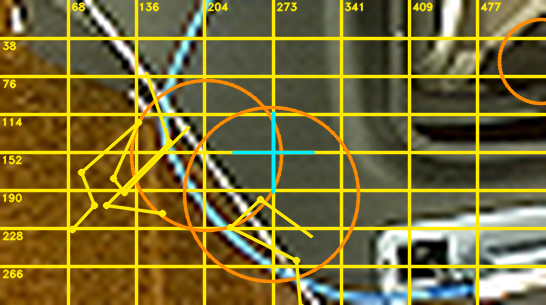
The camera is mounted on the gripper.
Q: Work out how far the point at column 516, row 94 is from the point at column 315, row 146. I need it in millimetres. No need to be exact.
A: 181
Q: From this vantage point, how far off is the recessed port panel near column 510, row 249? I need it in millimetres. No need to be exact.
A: 425
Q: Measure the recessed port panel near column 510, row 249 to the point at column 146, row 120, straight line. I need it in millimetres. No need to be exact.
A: 437
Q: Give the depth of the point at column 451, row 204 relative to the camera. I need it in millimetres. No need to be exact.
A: 424
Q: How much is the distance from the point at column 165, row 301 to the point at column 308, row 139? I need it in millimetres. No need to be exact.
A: 421
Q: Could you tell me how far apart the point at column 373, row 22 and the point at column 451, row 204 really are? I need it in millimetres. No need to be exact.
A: 149
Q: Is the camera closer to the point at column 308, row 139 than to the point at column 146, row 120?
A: yes
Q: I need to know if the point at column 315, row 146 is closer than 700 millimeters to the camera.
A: yes
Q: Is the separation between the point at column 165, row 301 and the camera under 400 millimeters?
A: no
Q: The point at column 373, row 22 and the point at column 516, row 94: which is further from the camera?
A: point at column 516, row 94
